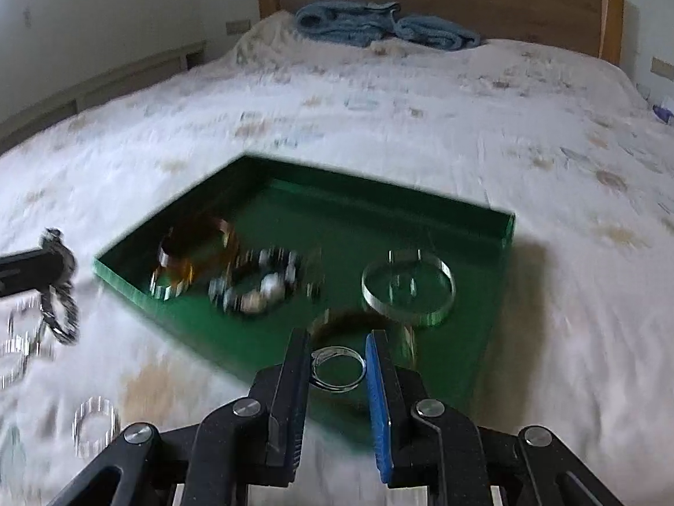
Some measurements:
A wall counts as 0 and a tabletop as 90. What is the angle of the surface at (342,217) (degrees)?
87 deg
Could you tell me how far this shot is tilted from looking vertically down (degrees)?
51 deg
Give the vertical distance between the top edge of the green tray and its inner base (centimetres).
2.6 cm
